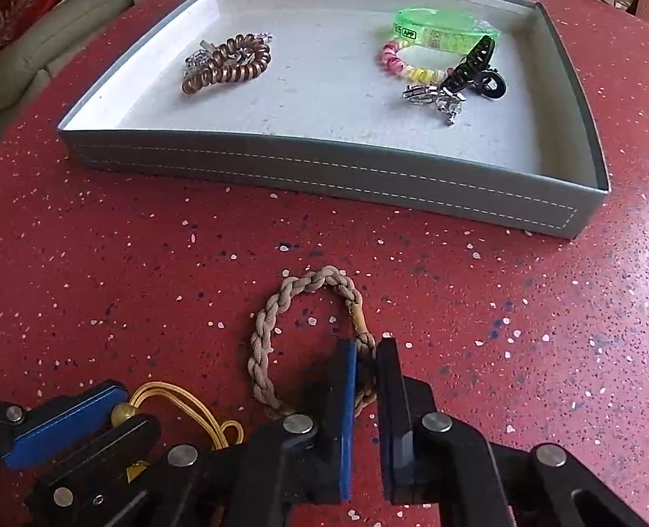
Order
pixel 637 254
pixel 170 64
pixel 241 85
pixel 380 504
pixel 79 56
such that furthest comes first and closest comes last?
pixel 79 56 > pixel 170 64 > pixel 241 85 > pixel 637 254 > pixel 380 504

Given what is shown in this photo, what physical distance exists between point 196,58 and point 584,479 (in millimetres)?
301

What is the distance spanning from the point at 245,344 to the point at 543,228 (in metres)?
0.134

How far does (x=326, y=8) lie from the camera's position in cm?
26.4

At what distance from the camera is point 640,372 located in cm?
11.2

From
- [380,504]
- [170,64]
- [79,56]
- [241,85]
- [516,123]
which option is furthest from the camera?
[79,56]

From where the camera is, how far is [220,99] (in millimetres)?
212

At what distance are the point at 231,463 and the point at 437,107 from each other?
0.192 m

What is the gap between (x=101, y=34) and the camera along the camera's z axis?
33.9cm

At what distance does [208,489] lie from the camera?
67mm

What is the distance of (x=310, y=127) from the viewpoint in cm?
18.8

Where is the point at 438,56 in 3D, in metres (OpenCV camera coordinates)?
(0.073, -0.139, 0.213)

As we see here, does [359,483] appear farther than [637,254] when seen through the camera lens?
No

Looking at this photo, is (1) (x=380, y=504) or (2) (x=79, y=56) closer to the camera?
(1) (x=380, y=504)

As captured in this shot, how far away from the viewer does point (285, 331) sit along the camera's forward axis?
0.142 meters

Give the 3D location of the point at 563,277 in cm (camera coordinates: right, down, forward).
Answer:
(10.3, 0.6, 13.8)

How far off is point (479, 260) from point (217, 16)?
0.319m

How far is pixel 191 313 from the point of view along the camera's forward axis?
15.0 centimetres

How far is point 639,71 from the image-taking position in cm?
21.3

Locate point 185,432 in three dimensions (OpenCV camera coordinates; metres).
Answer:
(-0.054, 0.065, 0.126)

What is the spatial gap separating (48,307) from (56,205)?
7.5cm

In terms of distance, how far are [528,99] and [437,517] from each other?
22.6 centimetres

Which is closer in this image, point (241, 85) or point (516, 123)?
point (516, 123)
